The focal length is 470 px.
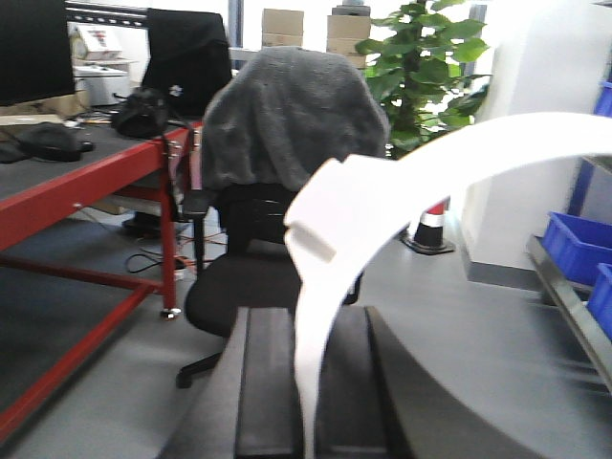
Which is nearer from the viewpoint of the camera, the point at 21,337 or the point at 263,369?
the point at 263,369

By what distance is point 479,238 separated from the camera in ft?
8.076

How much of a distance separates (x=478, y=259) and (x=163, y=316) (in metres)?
1.596

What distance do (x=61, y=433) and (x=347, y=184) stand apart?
1698mm

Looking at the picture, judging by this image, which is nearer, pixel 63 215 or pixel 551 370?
pixel 63 215

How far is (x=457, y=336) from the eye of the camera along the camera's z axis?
6.769 feet

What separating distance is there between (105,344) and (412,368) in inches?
79.38

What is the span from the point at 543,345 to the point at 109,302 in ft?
6.219

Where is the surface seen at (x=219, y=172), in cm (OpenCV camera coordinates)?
(-27.9, -13.5, 154.1)

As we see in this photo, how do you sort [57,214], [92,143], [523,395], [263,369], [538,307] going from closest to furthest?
1. [263,369]
2. [57,214]
3. [92,143]
4. [523,395]
5. [538,307]

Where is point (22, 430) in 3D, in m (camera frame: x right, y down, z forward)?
(-0.866, 0.665, 1.460)

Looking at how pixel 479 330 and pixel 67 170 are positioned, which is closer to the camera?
pixel 67 170

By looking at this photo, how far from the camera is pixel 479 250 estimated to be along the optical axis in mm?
2482

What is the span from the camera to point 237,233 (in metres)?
1.621

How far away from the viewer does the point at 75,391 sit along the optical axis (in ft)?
5.362

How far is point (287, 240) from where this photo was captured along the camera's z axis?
11.0 centimetres

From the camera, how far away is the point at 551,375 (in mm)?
1871

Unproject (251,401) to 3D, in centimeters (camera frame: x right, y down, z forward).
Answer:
(-0.9, 3.1, 8.0)

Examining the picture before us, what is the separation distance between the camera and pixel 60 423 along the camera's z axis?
1500 mm

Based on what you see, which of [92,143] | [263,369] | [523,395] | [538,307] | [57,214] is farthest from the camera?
[538,307]

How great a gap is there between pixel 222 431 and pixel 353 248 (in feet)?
0.121

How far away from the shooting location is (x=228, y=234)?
1646mm

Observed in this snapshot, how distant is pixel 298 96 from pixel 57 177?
686 mm
